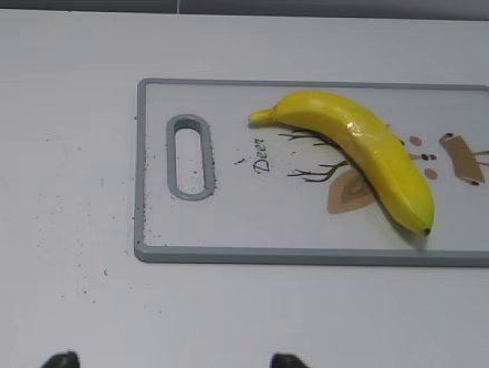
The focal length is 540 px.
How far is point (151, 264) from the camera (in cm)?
41.8
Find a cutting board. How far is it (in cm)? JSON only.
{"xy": [276, 196], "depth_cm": 45.6}
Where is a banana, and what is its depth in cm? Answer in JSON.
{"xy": [332, 115], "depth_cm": 47.9}
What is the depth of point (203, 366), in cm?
36.2
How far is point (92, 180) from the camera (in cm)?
47.3
